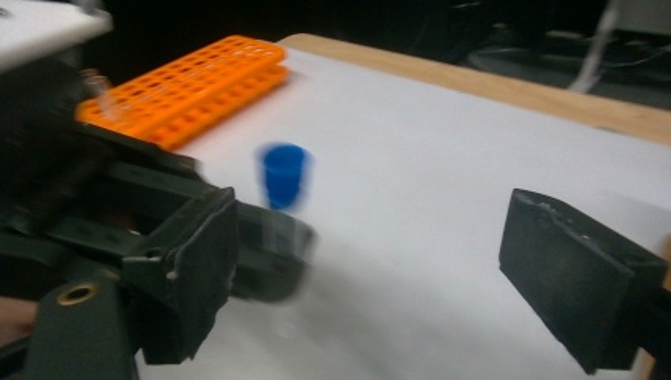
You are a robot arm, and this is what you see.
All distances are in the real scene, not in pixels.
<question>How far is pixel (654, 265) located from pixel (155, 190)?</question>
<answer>15.9 cm</answer>
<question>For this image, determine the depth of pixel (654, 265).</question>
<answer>5.8 cm</answer>
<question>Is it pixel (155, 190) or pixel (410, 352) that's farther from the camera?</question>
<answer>Pixel (410, 352)</answer>
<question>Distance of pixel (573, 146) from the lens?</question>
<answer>32.0 cm</answer>
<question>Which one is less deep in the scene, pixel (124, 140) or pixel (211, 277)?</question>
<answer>Pixel (211, 277)</answer>
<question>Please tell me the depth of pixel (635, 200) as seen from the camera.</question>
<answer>26.7 cm</answer>
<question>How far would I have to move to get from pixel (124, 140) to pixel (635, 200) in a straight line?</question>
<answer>35.1 cm</answer>
